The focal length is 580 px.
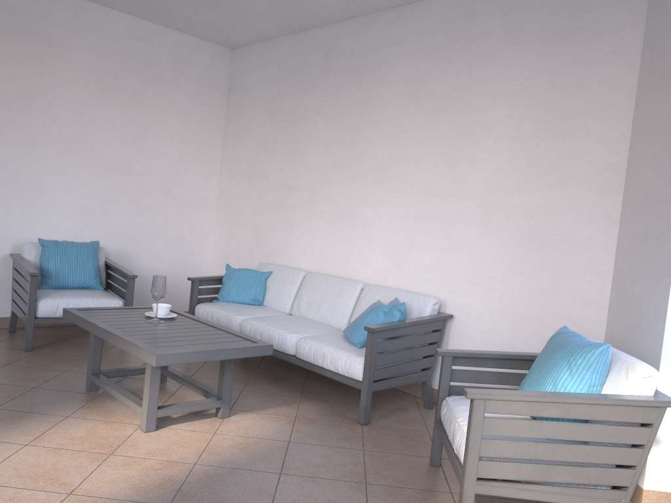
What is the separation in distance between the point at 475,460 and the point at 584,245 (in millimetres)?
1685

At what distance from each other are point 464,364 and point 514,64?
2.01 m

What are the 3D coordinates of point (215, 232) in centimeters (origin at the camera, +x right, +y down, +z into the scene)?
(-128, -20, 623)

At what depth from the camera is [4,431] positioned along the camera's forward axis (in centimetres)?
286

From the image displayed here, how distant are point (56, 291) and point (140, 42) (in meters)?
2.48

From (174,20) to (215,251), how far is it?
91.0 inches

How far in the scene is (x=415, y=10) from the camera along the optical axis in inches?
172

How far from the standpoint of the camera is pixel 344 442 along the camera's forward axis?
318cm

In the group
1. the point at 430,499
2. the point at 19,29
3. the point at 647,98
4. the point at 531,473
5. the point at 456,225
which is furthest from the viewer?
the point at 19,29

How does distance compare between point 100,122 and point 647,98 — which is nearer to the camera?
point 647,98

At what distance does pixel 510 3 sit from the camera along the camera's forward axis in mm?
3799

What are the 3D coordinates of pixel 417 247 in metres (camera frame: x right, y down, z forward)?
(0.60, -0.03, 4.26)

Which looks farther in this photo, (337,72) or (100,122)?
(100,122)

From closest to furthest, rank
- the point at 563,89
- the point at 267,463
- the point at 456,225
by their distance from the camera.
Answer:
the point at 267,463, the point at 563,89, the point at 456,225

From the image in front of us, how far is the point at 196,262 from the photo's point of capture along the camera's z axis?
6136mm

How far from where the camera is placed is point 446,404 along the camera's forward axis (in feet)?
9.31

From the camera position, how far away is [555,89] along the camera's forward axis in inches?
140

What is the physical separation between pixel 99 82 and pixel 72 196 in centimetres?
106

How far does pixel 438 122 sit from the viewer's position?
4179 millimetres

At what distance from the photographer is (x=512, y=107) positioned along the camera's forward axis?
376 cm

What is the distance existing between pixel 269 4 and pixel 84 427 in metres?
3.48

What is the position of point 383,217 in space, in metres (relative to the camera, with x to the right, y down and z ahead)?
(0.37, -0.27, 4.52)
